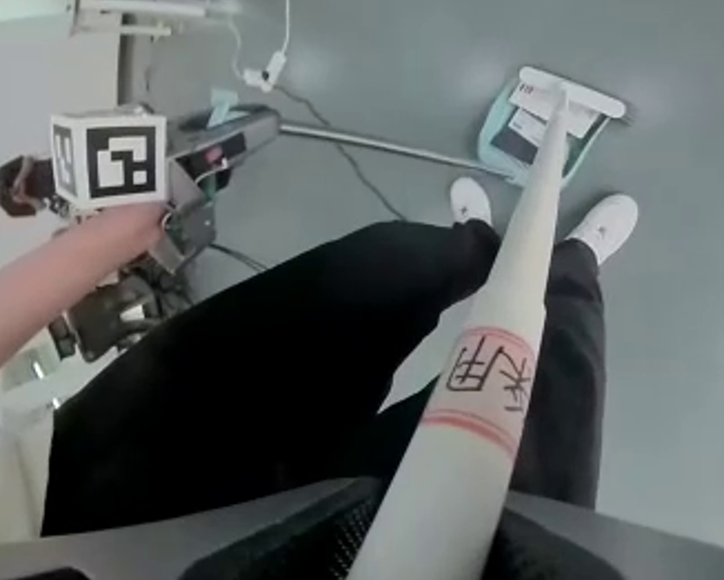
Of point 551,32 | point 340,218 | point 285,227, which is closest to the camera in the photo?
point 551,32

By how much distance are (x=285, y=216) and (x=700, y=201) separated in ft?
4.884

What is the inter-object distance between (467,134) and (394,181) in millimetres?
289

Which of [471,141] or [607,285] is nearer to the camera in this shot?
[607,285]

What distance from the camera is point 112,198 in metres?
0.229

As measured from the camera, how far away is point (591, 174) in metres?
0.642

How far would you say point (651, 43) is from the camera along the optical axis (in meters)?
0.465

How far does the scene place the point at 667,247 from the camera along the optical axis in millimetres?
558

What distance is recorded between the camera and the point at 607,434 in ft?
2.400

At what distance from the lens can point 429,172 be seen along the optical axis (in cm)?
95.1

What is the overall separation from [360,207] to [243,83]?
1.026 metres

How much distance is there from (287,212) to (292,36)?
0.752 m

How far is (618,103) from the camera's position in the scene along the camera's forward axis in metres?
0.543

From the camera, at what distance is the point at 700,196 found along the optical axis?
0.484 m

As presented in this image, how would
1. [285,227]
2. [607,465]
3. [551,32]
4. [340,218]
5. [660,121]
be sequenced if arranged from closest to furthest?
1. [660,121]
2. [551,32]
3. [607,465]
4. [340,218]
5. [285,227]

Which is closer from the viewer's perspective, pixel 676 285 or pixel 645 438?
pixel 676 285

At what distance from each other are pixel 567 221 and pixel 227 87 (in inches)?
71.28

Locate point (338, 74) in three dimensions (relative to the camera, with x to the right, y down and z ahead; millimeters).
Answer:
(-96, -769, 1099)

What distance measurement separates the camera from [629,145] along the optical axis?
1.859 ft

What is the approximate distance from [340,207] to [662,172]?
1.014 metres

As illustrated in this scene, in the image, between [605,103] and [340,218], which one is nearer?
[605,103]

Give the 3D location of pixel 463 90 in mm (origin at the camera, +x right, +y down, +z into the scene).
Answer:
(260, -543, 809)

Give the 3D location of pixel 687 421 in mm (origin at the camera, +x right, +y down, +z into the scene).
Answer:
(802, 320, 572)
